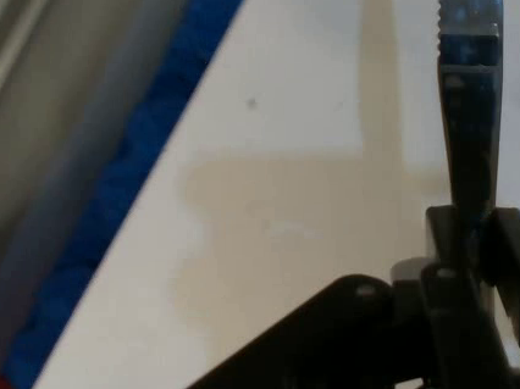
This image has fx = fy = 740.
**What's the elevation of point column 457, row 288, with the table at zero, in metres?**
0.182 m

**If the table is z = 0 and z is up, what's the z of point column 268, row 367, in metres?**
0.209 m

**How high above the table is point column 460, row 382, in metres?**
0.216 m

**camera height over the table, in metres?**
0.318 m

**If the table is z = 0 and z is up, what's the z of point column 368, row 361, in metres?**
0.187 m

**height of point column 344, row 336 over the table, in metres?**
0.196 m

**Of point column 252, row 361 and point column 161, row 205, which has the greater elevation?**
point column 252, row 361

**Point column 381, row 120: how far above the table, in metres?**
0.000 m

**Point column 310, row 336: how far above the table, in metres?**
0.200 m

